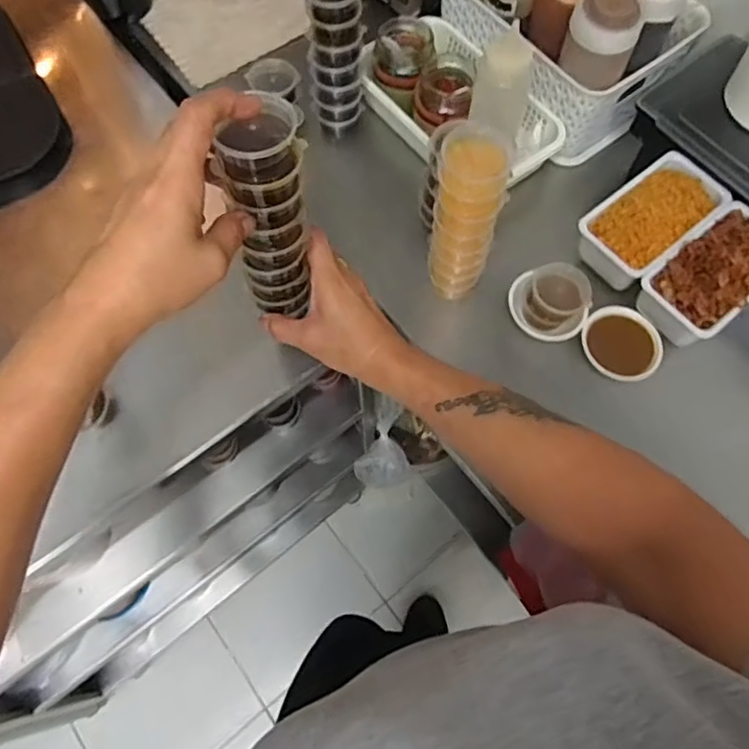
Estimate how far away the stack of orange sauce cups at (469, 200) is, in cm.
50.7
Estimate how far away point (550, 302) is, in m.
0.53
